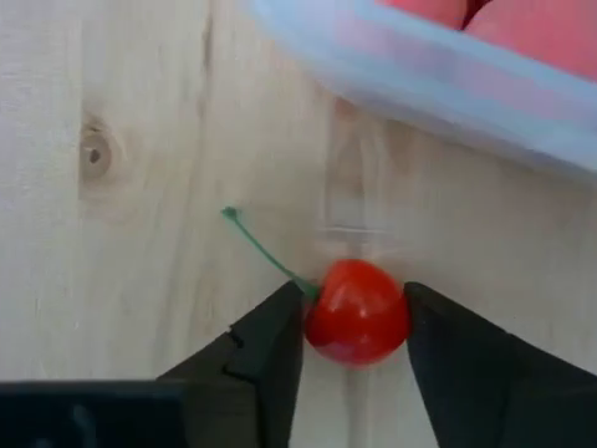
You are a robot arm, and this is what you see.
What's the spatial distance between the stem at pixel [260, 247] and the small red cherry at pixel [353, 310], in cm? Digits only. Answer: 3.2
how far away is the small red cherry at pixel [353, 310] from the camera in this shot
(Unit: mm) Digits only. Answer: 96
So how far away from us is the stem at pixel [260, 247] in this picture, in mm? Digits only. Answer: 111
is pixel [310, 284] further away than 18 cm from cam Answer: no
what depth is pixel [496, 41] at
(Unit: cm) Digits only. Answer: 7.8
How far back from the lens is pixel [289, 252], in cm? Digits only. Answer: 11.2
